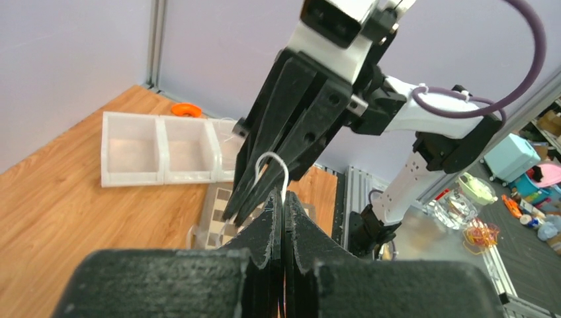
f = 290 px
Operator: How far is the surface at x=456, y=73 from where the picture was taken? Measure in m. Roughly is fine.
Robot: approximately 0.75 meters
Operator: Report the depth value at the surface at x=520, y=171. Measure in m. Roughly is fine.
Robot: approximately 3.23 meters
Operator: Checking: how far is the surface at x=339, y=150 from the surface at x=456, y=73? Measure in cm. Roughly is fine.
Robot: approximately 40 centimeters
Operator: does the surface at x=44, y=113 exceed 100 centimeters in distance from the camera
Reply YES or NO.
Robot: NO
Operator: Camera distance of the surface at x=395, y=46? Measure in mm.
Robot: approximately 741 millimeters
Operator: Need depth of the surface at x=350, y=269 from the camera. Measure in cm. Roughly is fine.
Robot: approximately 3 centimeters
